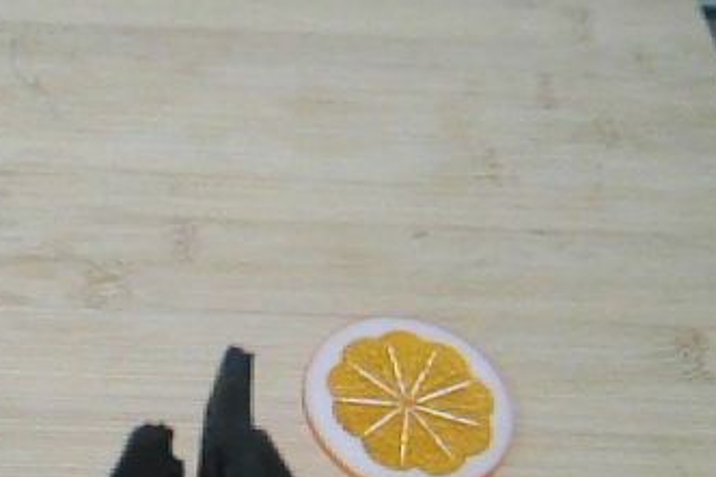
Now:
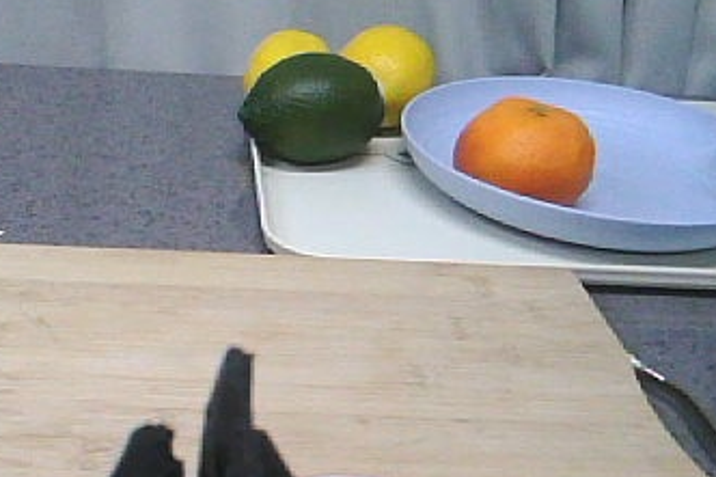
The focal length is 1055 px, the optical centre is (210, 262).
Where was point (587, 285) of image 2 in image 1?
[710, 14]
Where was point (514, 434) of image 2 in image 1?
[600, 252]
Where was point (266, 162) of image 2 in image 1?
out of view
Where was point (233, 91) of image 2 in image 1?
out of view
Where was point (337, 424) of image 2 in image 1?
[389, 237]
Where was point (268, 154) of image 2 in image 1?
out of view
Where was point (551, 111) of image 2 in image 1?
out of view
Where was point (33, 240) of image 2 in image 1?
out of view
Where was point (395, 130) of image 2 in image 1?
out of view
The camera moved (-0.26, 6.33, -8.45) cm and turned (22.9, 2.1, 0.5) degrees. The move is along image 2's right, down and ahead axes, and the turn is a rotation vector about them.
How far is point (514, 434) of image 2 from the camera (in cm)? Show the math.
Same point in image 1: (600, 252)
Lens distortion: small
With the camera's turn undone = (600, 252) rotated by (-22.9, -2.1, -0.5) degrees = (587, 689)
Shift in y = 689 - 434 = 255 px
Pixels from centre = 689 - 262 = 427 px
Depth = (focal length × move down - pixels from centre × move ahead) / shift = (1055 × 6.33 - 427 × (-8.45)) / 255 = (6678.15 - (-3608.15)) / 255 = 10286.3 / 255 = 40.3 cm
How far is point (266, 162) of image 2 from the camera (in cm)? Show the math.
Same point in image 1: out of view, so can't triangulate
Depth ≈ 65.6 cm
